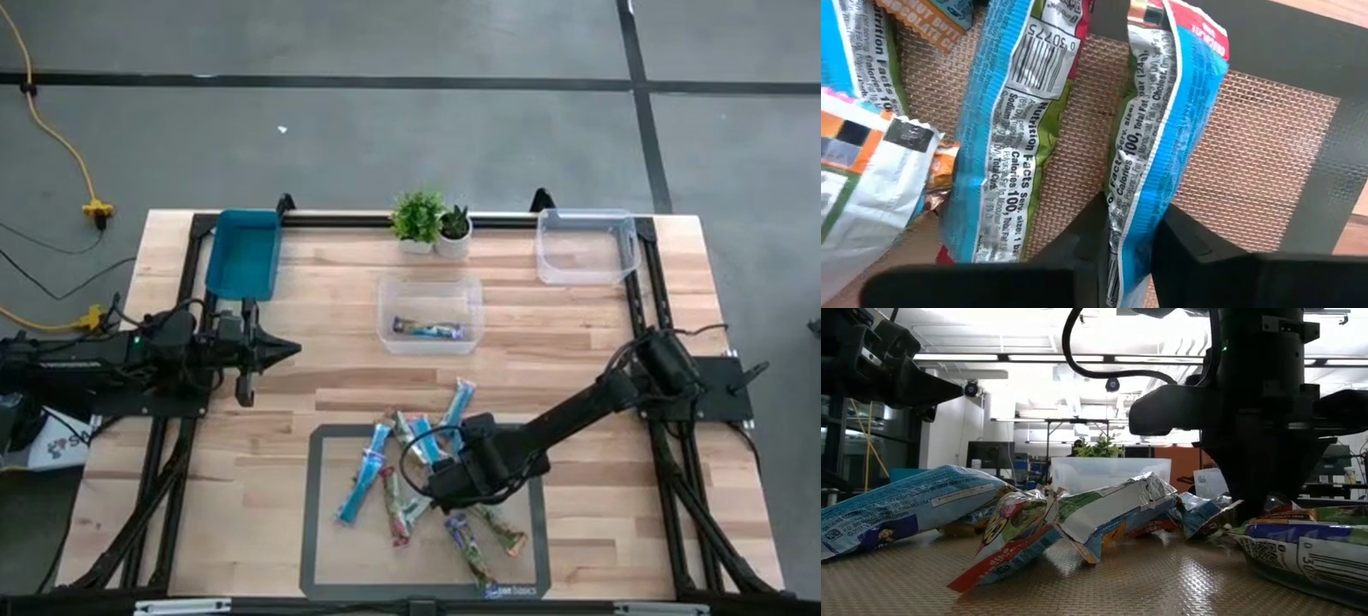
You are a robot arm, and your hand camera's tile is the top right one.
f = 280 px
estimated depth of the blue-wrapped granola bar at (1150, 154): 74 mm
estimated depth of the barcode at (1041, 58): 74 mm
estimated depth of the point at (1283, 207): 118 mm
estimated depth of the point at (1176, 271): 67 mm
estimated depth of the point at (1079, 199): 113 mm
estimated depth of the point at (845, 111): 65 mm
